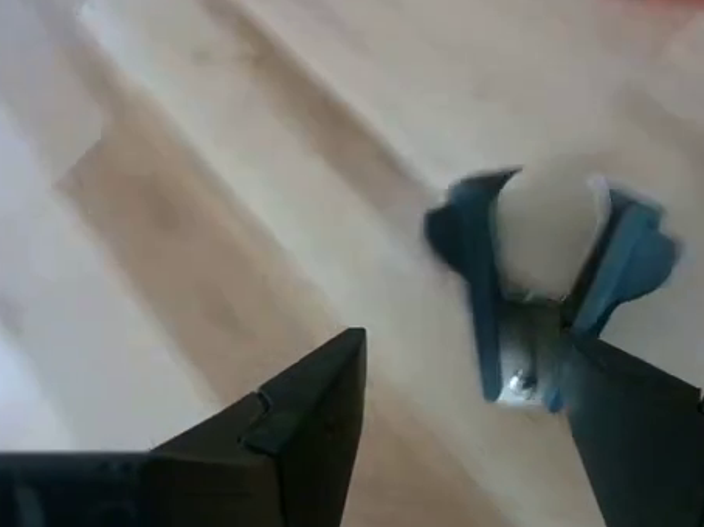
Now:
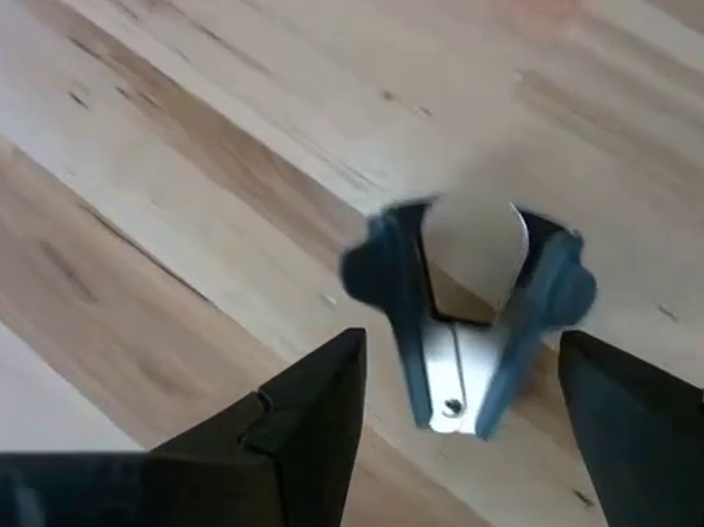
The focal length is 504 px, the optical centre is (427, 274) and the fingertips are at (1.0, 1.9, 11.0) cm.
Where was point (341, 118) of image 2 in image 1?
[436, 104]
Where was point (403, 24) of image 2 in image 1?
[511, 26]
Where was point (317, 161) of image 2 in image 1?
[407, 142]
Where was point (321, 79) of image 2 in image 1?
[422, 68]
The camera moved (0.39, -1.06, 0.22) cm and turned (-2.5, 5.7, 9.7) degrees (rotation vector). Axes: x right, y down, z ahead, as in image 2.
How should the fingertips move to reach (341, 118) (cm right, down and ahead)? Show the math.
Same point in image 1: (436, 104)
Lens distortion: small
Without the rotation = (436, 104) rotated by (2.5, -5.7, -9.7) degrees = (354, 83)
Parallax in y = 83 - 118 = -35 px
Pixels from centre = 83 - 274 = -191 px
Depth = (focal length · move down - pixels from centre · move ahead) / parallax = (504 · (-1.06) - (-191) · 0.22) / (-35) = (-534.24 - (-42.02)) / (-35) = -492.22 / (-35) = 14.1 cm
Right of the camera = (x - centre x) · depth / focal length = (341 - 427) · 14.1 / 504 = -2.4 cm
Down from the camera = (y - centre y) · depth / focal length = (118 - 274) · 14.1 / 504 = -4.4 cm
Offset = (right, down, depth) - fingertips = (-2.4, -4.4, 14.1) - (1.0, 1.9, 11.0) = (-3.4, -6.3, 3.1) cm
Between the fingers? no
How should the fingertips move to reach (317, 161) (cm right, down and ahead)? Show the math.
Same point in image 1: (407, 142)
Lens distortion: small
Without the rotation = (407, 142) rotated by (2.5, -5.7, -9.7) degrees = (332, 126)
Parallax in y = 126 - 161 = -35 px
Pixels from centre = 126 - 274 = -148 px
Depth = (focal length · move down - pixels from centre · move ahead) / parallax = (504 · (-1.06) - (-148) · 0.22) / (-35) = (-534.24 - (-32.56)) / (-35) = -501.68 / (-35) = 14.3 cm
Right of the camera = (x - centre x) · depth / focal length = (317 - 427) · 14.3 / 504 = -3.1 cm
Down from the camera = (y - centre y) · depth / focal length = (161 - 274) · 14.3 / 504 = -3.2 cm
Offset = (right, down, depth) - fingertips = (-3.1, -3.2, 14.3) - (1.0, 1.9, 11.0) = (-4.1, -5.1, 3.3) cm
Between the fingers? no
